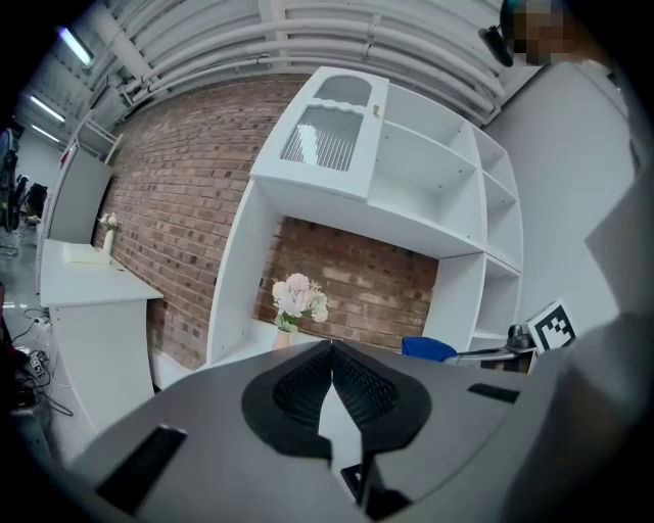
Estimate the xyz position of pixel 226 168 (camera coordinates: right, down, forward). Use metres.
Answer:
(-0.554, -0.510, 0.664)

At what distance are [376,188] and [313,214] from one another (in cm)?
31.3

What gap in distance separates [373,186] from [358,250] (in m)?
0.285

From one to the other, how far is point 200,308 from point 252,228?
1.816 feet

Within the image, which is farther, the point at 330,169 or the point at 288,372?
the point at 330,169

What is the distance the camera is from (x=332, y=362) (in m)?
0.103

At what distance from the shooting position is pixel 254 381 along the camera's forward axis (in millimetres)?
51

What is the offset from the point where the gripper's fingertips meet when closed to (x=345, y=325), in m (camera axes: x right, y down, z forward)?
(0.060, 0.212, 0.521)

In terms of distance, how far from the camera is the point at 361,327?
2.077 feet

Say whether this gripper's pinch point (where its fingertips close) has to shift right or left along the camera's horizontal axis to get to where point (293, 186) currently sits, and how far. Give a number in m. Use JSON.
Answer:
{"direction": "left", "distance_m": 0.097}

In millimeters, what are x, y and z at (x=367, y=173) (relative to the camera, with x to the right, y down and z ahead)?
(91, -218, 340)

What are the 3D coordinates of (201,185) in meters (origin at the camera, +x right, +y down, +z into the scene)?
(-0.698, -0.425, 0.651)

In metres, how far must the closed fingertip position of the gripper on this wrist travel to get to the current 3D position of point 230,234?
0.358

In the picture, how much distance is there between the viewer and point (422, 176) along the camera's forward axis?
0.555 metres

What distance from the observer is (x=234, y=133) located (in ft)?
2.240

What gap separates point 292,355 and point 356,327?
61.0 centimetres

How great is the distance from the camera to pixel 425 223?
1.160ft

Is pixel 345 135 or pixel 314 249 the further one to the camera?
pixel 314 249

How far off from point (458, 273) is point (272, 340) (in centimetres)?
72.0

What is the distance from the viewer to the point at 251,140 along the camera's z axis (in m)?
0.682

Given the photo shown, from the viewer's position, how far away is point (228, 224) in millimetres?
642

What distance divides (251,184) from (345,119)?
0.339 m

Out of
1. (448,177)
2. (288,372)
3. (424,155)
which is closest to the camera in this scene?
(288,372)

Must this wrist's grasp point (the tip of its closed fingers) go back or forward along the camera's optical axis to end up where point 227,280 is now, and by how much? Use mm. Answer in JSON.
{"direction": "forward", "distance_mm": 240}

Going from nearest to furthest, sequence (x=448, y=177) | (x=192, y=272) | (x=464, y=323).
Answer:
(x=464, y=323) < (x=448, y=177) < (x=192, y=272)

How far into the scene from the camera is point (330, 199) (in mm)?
379

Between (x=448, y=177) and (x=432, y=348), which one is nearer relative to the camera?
(x=432, y=348)
